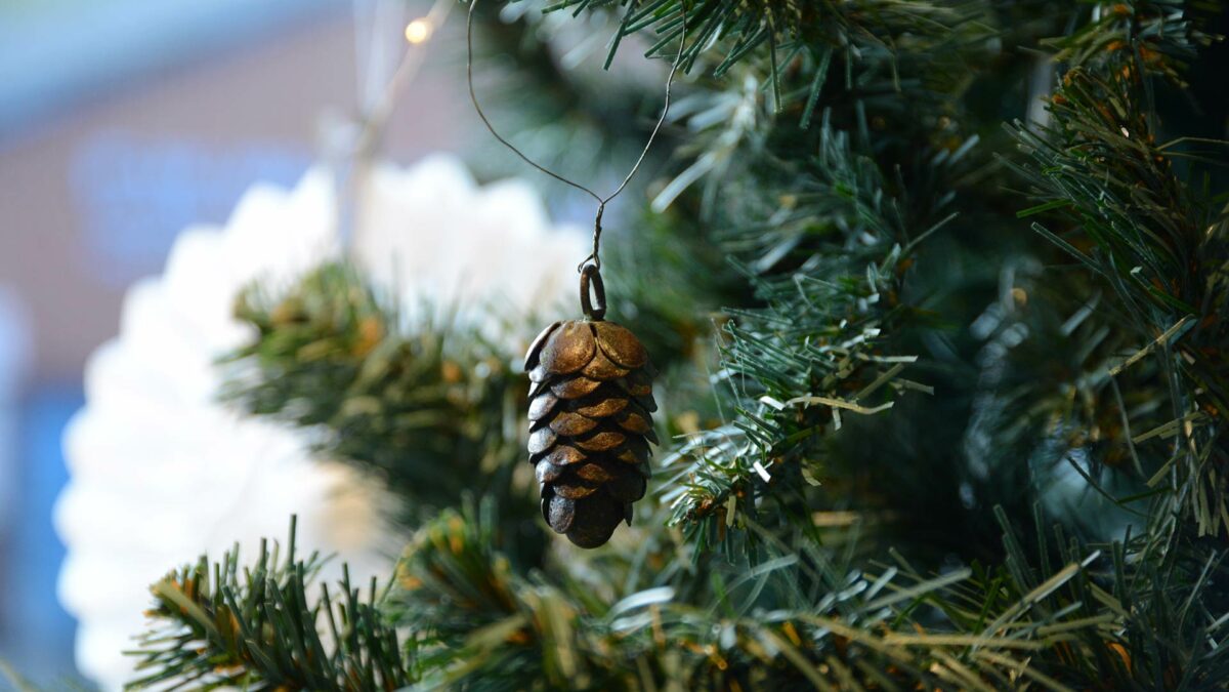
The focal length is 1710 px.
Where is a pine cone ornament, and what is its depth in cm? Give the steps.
Pixel: (589, 422)
Opposite edges: (586, 268), (591, 545)
Apparent span = sqrt((591 - 586)**2 + (545 - 268)**2) = 277 px
True span ~ 5.1 cm
Depth = focal length * true span / apparent span = 1710 * 5.1 / 277 = 31.5 cm
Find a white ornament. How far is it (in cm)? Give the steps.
Pixel: (247, 463)
Opposite edges: (59, 585), (523, 182)
Apparent span = sqrt((523 - 59)**2 + (585 - 182)**2) = 615 px
True span ~ 16.2 cm
Depth = focal length * true span / apparent span = 1710 * 16.2 / 615 = 45.0 cm
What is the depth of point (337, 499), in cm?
45.0
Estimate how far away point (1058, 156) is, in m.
0.300
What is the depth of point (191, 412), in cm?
44.9
